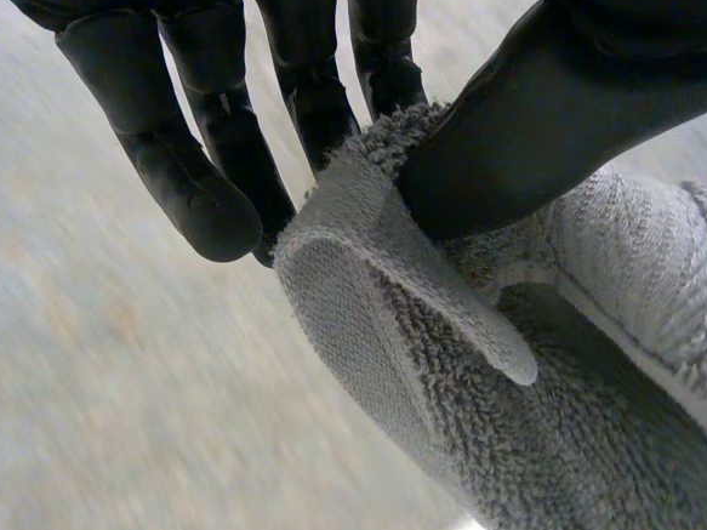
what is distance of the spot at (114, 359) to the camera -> 0.514 m.
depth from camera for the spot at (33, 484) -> 0.474 m.
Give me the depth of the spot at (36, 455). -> 0.479 m.
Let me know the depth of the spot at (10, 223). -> 0.512 m.
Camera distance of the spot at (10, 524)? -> 0.463 m.
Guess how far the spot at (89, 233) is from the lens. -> 0.531 m.
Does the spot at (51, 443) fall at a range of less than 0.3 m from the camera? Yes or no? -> No.
